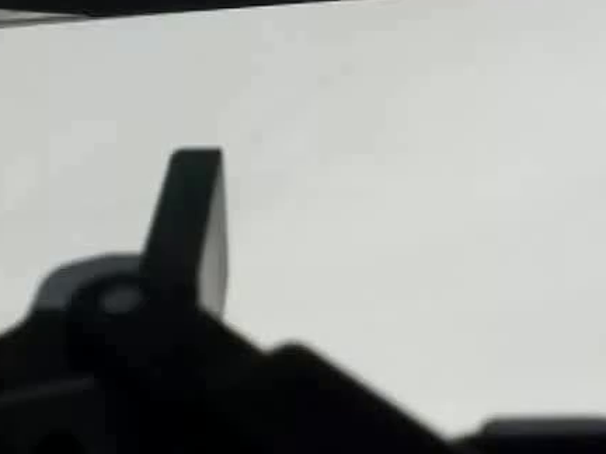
The camera is separated from the point at (212,128) by 584 millimeters.
The camera is separated from the point at (443,83) by 577 millimeters.
The camera is separated from the point at (429,299) by 605 millimeters.
The camera is separated from the point at (373,206) by 591 millimeters.
